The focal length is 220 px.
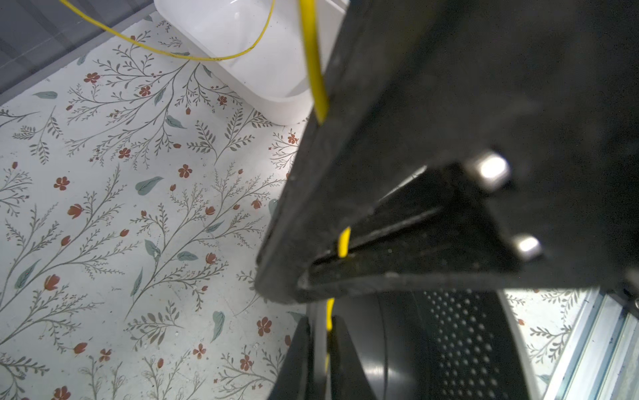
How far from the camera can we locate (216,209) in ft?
0.906

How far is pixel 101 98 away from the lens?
306 mm

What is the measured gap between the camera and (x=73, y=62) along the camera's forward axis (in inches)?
12.49

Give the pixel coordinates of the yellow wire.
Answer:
(313, 69)

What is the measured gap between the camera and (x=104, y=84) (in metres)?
0.312

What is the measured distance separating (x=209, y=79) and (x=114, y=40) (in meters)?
0.155

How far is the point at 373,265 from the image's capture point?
61 millimetres

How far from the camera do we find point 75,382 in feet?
0.725

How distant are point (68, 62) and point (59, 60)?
0.017m

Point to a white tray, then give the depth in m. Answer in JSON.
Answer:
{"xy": [242, 34], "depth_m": 0.348}

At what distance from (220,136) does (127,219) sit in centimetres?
14.3

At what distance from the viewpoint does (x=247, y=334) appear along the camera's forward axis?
24.2cm

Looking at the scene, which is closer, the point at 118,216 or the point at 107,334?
the point at 107,334

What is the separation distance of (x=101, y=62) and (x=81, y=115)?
84 millimetres

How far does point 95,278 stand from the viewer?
247 millimetres

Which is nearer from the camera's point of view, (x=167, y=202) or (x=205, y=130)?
(x=167, y=202)

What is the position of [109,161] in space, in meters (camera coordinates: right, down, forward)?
(-0.267, -0.046, 0.284)

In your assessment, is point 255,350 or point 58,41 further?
point 58,41

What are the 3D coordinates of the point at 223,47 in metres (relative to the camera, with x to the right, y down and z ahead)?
(-0.145, -0.214, 0.337)
